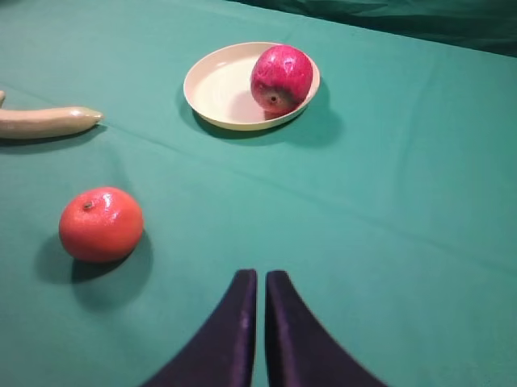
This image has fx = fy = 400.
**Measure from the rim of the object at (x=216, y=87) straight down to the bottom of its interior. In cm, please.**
1.7

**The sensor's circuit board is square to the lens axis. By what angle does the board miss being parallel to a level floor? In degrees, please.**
39

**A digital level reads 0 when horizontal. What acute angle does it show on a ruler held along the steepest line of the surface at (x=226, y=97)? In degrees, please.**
1

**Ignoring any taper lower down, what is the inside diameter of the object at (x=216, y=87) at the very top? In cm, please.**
17.1

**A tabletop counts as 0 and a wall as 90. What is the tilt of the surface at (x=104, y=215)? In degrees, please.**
19

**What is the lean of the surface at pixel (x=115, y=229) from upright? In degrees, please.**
37

